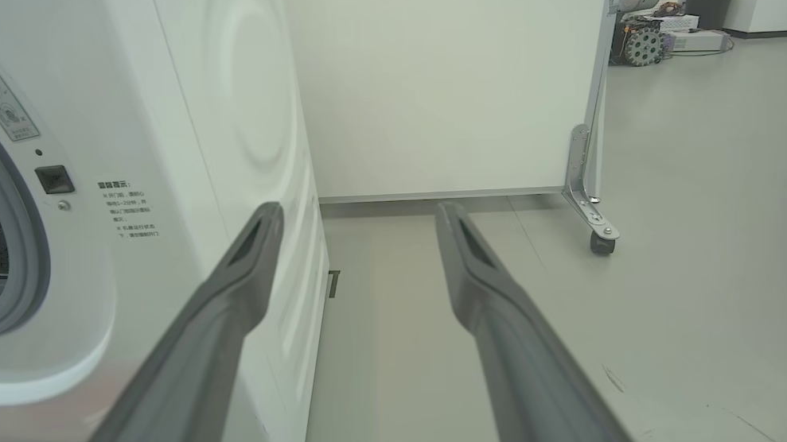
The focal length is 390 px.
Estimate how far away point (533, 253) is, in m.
0.848
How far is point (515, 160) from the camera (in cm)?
89.1
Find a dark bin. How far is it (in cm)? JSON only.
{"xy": [710, 8], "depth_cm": 231.8}
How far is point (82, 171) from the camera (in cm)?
25.1
